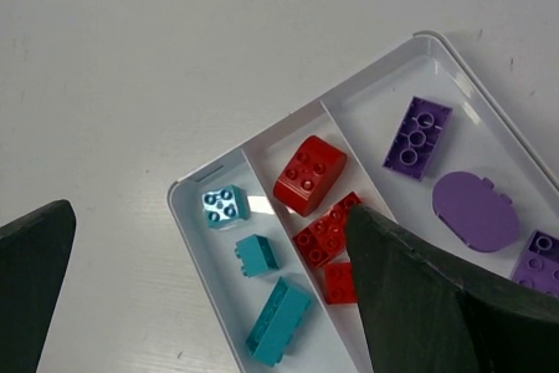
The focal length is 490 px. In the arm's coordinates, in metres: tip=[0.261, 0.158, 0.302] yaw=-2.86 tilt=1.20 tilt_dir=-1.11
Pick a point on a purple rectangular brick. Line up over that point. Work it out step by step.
Purple rectangular brick: at (426, 118)
Going straight down, the gripper lands at: (364, 267)
Gap right in the image ≈ 0.060 m
Gap up in the image ≈ 0.114 m
Image right, in the arm's axes = (cos(yaw), sin(yaw)) = (cos(-2.86), sin(-2.86)) = (-0.961, -0.278)
Image up, in the arm's axes = (-sin(yaw), cos(yaw)) = (0.278, -0.961)
Move = gap right · image right + gap up · image up = 0.060 · (-0.961, -0.278) + 0.114 · (0.278, -0.961) = (-0.026, -0.126) m
New position = tip + move = (0.261, 0.158) + (-0.026, -0.126) = (0.235, 0.032) m
Length of the move = √((-0.026)² + (-0.126)²) = 0.129 m
Lined up before moving (within 0.02 m)? 0.129 ≥ 0.02, so no
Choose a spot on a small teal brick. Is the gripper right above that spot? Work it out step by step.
Small teal brick: at (255, 250)
Going straight down, the gripper lands at: (364, 267)
Gap right in the image ≈ -0.081 m
Gap up in the image ≈ 0.013 m
Image right, in the arm's axes = (cos(yaw), sin(yaw)) = (cos(-2.86), sin(-2.86)) = (-0.961, -0.278)
Image up, in the arm's axes = (-sin(yaw), cos(yaw)) = (0.278, -0.961)
Move = gap right · image right + gap up · image up = -0.081 · (-0.961, -0.278) + 0.013 · (0.278, -0.961) = (0.081, 0.010) m
New position = tip + move = (0.261, 0.158) + (0.081, 0.010) = (0.342, 0.168) m
Length of the move = √(0.081² + 0.010²) = 0.082 m
Lined up (within 0.02 m)? 0.082 ≥ 0.02, so no
